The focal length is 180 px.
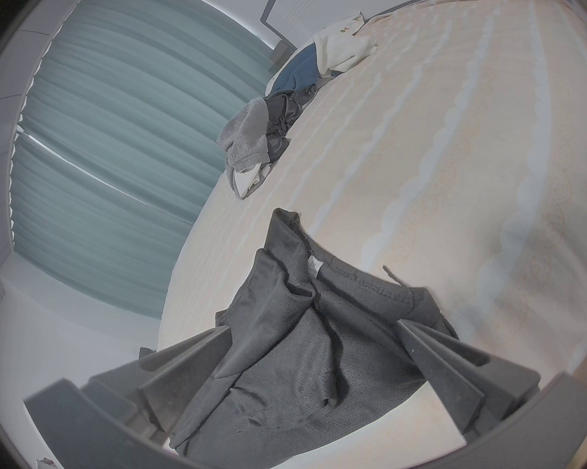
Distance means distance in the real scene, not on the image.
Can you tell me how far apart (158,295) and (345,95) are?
2.59 meters

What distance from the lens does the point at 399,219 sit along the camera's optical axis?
115 mm

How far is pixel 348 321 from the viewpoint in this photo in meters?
0.10

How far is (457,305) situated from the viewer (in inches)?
2.65

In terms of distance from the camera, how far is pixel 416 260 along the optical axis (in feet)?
0.31

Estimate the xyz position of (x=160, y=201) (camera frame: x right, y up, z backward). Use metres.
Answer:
(-1.216, 0.306, -1.430)

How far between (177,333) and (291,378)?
60.6cm

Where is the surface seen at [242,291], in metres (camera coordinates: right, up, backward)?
(-0.067, -0.074, -0.228)

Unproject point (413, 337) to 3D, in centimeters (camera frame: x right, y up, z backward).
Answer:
(5.6, -4.9, -6.7)

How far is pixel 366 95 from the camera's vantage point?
21.8cm

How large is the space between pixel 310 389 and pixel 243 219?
0.33 meters

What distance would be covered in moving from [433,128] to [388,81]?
0.502 feet

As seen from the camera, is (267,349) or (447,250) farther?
(267,349)

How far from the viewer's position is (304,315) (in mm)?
132

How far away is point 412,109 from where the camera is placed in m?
0.14

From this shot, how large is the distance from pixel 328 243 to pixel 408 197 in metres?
0.08

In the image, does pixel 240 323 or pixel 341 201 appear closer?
pixel 341 201

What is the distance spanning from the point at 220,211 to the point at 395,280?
2.070 ft

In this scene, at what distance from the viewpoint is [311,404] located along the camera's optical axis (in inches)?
3.46

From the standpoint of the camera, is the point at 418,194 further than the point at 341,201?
No

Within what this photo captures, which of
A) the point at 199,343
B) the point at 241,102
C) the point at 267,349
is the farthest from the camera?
the point at 241,102

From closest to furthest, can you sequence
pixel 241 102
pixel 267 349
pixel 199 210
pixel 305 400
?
pixel 305 400 < pixel 267 349 < pixel 241 102 < pixel 199 210

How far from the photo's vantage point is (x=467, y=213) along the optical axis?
0.08 metres
